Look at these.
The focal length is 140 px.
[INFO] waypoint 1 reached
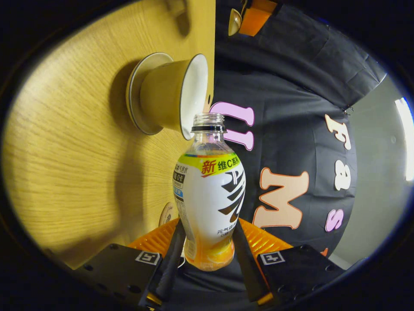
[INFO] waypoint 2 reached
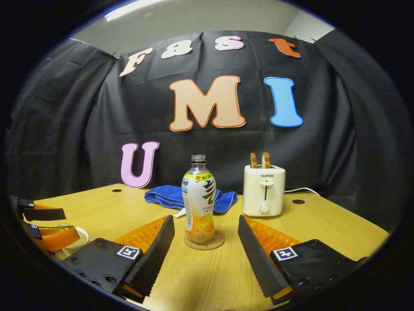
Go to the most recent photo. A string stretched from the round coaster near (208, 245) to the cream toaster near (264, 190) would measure 220 millimeters.
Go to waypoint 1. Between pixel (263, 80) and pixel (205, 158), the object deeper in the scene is pixel (263, 80).
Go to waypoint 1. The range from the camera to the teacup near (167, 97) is 87 millimeters.
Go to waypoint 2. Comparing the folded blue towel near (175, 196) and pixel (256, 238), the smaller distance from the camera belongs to pixel (256, 238).
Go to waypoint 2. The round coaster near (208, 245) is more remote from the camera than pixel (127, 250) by 176 millimeters.
